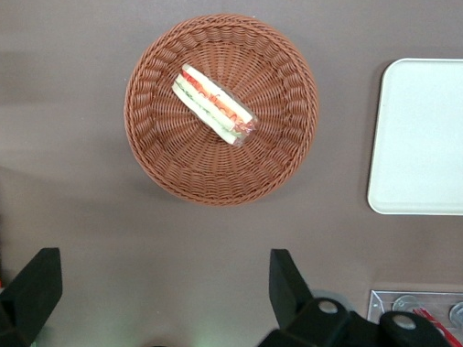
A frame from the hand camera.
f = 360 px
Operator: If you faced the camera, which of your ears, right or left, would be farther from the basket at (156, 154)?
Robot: Left
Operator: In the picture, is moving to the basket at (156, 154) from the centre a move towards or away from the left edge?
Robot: Towards
